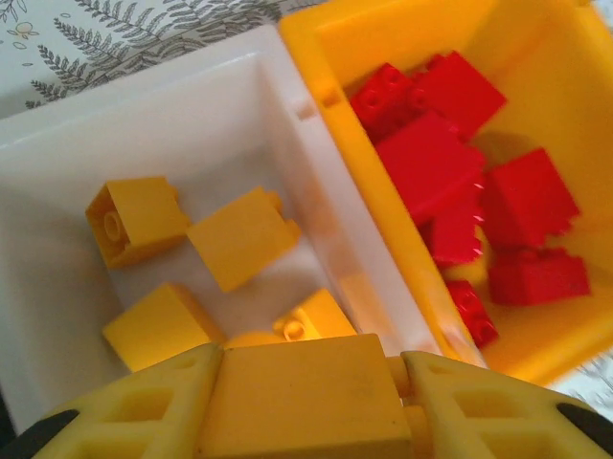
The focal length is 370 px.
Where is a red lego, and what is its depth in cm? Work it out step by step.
Location: (471, 310)
Edge pixels: (456, 281), (489, 343)
Span in pixels = sqrt((489 - 456)^2 + (343 - 281)^2) = 70 px
Physical span ≈ 3.2 cm
Distance = focal length * physical span / span in pixels = 370 * 3.2 / 70 = 16.9 cm
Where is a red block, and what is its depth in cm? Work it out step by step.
Location: (529, 203)
Edge pixels: (502, 165), (543, 243)
Span in pixels = sqrt((543 - 502)^2 + (243 - 165)^2) = 88 px
Physical span ≈ 4.2 cm
Distance = focal length * physical span / span in pixels = 370 * 4.2 / 88 = 17.7 cm
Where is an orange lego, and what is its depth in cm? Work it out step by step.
Location: (137, 220)
Edge pixels: (94, 233), (175, 201)
Span in pixels = sqrt((175 - 94)^2 + (233 - 201)^2) = 87 px
Physical span ≈ 4.1 cm
Distance = focal length * physical span / span in pixels = 370 * 4.1 / 87 = 17.4 cm
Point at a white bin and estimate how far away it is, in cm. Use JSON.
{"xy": [222, 120], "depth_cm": 15.5}
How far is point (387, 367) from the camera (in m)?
0.072
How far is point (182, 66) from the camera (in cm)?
12.5
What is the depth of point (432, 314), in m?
0.118
